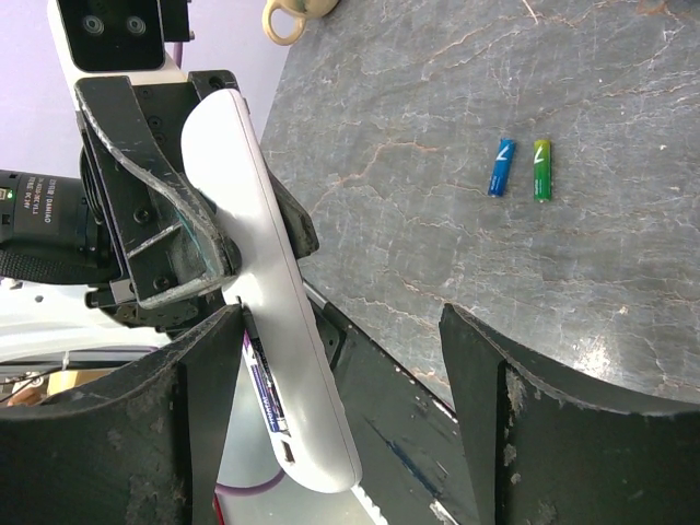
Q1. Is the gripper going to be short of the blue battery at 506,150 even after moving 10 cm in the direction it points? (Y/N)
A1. Y.

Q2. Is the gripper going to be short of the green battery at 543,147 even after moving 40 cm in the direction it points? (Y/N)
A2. N.

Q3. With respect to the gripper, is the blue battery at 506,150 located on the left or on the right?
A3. Right.

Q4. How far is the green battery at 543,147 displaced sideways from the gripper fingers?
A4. Right: 137 mm.

